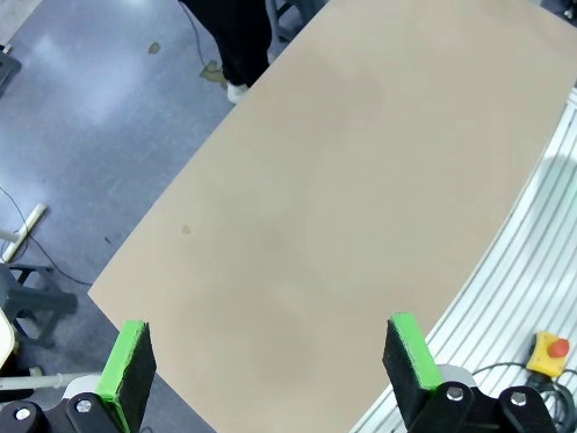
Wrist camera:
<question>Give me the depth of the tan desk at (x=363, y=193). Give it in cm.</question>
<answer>About 79.2 cm</answer>
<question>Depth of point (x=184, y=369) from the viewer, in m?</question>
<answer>About 0.770 m</answer>
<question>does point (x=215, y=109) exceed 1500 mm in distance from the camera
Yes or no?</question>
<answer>Yes</answer>
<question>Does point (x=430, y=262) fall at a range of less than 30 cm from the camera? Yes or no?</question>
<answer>No</answer>
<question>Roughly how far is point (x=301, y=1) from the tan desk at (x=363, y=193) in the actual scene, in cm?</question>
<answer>About 117.1 cm</answer>
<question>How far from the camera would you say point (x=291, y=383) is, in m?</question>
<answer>About 0.723 m</answer>
